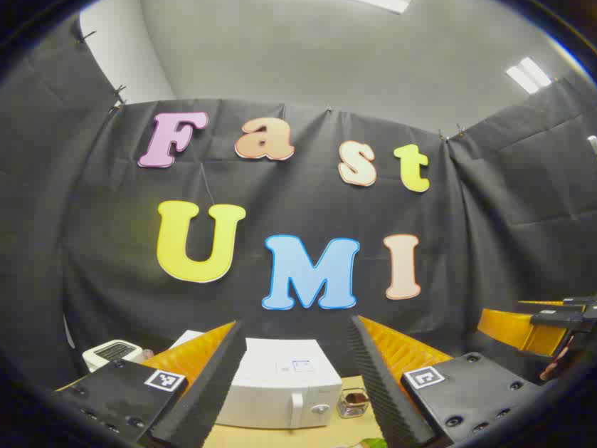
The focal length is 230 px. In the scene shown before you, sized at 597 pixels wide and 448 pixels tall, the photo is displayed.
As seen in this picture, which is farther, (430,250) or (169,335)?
(430,250)

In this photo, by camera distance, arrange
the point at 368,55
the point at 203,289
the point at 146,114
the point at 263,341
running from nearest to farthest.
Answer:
the point at 263,341 < the point at 203,289 < the point at 146,114 < the point at 368,55

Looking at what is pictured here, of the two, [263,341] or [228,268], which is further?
[228,268]

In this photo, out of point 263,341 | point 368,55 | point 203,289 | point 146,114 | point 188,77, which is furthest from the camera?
point 188,77

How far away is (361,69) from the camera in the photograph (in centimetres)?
162.9

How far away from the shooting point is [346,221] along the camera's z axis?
89.6 cm

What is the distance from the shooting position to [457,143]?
103.5 centimetres

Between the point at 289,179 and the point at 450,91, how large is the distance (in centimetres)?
220.8

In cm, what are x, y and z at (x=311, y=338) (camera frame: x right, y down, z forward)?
(5.0, 49.7, 76.9)

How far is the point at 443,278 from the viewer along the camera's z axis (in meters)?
0.871

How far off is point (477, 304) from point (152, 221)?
55.84 inches

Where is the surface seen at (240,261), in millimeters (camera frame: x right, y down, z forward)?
(-211, 153, 796)

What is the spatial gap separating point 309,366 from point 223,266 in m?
0.477

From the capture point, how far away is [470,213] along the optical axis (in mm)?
889

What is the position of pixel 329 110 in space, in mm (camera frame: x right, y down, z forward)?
(158, -653, 1014)

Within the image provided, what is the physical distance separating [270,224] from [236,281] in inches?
10.74

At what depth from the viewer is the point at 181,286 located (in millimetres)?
727

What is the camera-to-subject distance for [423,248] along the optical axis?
0.918 meters

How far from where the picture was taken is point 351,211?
0.909 meters

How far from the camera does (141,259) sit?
0.712m

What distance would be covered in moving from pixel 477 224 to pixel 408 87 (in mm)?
1814

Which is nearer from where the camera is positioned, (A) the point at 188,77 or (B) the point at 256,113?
(B) the point at 256,113

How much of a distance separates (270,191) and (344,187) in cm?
30.9
